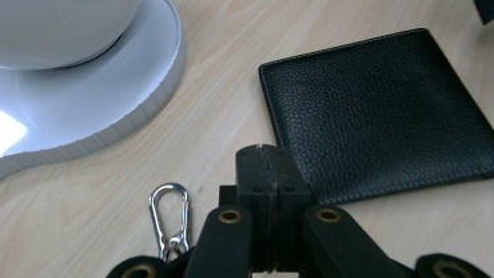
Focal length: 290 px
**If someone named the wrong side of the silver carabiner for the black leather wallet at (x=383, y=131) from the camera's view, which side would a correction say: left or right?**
Right.

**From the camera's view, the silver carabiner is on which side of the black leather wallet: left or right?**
Left.

